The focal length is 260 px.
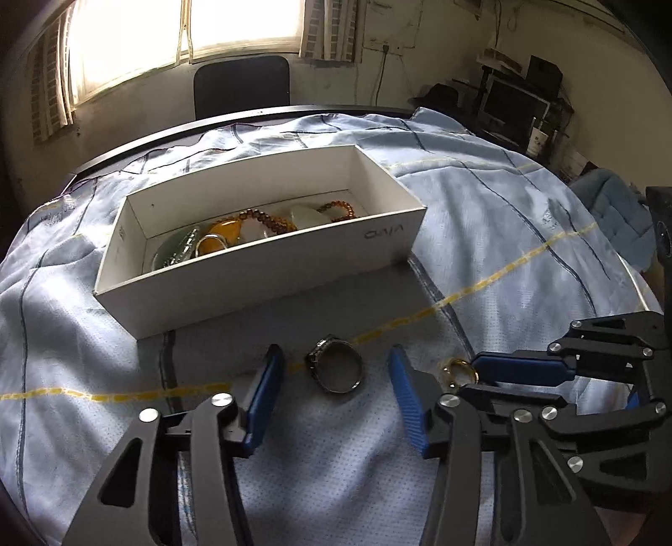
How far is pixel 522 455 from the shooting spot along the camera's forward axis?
47mm

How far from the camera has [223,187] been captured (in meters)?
0.17

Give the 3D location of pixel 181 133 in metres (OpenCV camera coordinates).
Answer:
(-0.286, -0.280, 0.349)

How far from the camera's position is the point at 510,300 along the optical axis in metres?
0.16

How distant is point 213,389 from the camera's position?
108mm

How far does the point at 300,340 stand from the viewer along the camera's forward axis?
131 millimetres

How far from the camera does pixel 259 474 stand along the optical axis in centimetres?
8.7

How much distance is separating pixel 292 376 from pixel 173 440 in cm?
6.7

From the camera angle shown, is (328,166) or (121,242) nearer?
(121,242)

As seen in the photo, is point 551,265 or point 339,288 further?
point 551,265

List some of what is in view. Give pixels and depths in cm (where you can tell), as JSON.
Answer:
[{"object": "gold ring", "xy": [459, 364]}, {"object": "silver ring", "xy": [336, 384]}, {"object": "black chair", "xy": [242, 86], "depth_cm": 80.3}, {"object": "white box", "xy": [261, 273], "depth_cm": 12.3}, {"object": "blue cloth", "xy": [483, 235], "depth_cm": 20.1}]

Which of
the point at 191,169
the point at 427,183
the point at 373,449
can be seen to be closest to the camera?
the point at 373,449

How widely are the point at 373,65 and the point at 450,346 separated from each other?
1463 mm

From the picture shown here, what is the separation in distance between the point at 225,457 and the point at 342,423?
6.3cm

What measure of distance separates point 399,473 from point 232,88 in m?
1.25

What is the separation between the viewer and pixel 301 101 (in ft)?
3.38

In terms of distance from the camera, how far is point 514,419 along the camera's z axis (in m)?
0.06

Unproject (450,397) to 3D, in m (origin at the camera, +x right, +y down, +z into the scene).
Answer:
(0.039, 0.038, 0.077)
